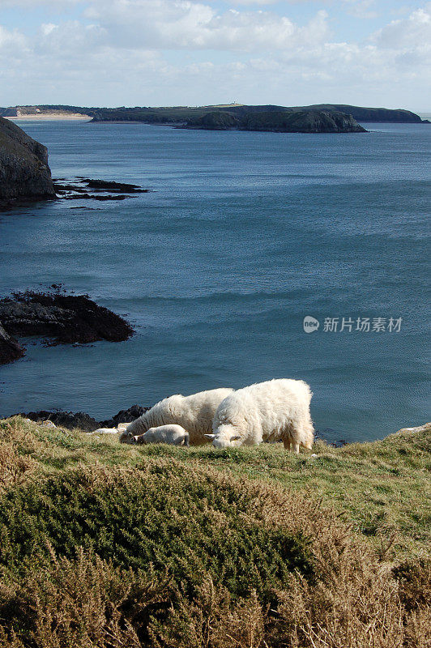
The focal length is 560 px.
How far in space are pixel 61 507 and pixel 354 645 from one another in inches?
153

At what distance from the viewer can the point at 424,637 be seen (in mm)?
4398

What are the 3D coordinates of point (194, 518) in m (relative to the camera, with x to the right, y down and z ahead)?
(-0.23, 2.14, 6.18)

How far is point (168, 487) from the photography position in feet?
22.8

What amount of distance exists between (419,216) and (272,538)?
52.6 metres

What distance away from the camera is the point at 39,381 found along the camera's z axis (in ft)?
70.0

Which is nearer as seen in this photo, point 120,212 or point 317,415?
point 317,415

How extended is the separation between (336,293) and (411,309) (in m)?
4.28

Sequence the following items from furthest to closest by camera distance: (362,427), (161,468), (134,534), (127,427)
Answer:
1. (362,427)
2. (127,427)
3. (161,468)
4. (134,534)

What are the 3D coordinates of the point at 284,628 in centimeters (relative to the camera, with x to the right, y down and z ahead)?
(59, 260, 480)

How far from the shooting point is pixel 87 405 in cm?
1945

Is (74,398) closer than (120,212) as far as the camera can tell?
Yes

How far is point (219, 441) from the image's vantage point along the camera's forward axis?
10352 mm

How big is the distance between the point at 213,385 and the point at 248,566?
1535 centimetres

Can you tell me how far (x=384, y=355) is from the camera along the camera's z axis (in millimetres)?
24172

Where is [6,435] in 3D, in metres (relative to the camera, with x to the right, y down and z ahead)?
(-3.75, 2.00, 10.12)

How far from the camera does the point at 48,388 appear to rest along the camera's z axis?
2075 centimetres

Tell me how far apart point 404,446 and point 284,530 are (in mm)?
6377

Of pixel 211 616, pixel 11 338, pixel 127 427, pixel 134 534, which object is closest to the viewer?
pixel 211 616

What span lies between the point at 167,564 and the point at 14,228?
4792 centimetres

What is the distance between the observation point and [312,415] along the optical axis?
19.0m

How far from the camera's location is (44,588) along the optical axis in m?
5.16

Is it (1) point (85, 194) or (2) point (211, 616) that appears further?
(1) point (85, 194)
